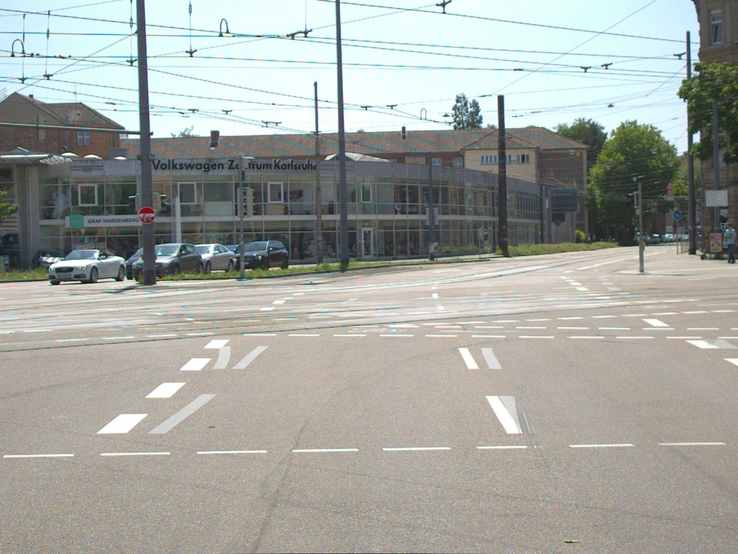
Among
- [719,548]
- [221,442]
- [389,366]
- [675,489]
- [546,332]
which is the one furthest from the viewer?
[546,332]

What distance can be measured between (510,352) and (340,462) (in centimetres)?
999

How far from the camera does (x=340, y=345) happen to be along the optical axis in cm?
2211

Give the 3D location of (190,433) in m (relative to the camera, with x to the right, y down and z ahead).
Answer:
(-1.46, 1.27, 12.93)

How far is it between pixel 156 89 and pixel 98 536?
48274mm

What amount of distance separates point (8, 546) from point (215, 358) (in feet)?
39.7

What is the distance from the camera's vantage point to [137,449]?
12.0 meters

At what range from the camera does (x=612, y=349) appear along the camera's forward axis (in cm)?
2165

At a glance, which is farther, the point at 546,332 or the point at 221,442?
the point at 546,332

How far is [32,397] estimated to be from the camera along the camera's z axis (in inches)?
615

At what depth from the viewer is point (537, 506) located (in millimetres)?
9244

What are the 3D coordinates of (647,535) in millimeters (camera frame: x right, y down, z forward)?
(1481, 1363, 8428)

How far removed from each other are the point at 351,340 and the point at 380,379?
5.37 metres

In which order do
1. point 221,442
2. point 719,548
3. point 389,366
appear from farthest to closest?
point 389,366 → point 221,442 → point 719,548

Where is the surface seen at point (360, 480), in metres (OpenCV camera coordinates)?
(-0.06, 1.33, 10.39)

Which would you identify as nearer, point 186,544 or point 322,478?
point 186,544

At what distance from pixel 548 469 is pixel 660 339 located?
12.7m

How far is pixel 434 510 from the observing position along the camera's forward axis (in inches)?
365

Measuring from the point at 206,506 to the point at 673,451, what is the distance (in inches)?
161

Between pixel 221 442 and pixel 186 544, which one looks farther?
pixel 221 442

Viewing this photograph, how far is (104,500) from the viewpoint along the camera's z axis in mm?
9487

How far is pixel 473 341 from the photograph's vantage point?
74.7ft

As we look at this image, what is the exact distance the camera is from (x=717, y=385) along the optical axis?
1700cm
